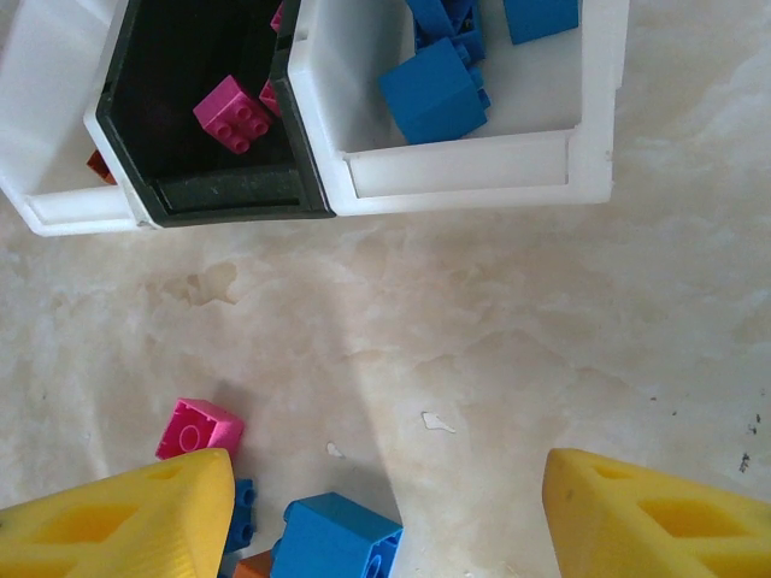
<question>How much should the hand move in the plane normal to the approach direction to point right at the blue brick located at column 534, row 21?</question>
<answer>7.1cm to the right; 9.2cm up</answer>
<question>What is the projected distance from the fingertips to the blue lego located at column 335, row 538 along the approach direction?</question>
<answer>5.5cm</answer>
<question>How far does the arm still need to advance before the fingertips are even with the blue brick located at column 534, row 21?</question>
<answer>18.9cm</answer>
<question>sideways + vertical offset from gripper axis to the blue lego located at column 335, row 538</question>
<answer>2.0cm to the left; 9.3cm down</answer>
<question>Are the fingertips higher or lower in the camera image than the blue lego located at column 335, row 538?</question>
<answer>higher</answer>
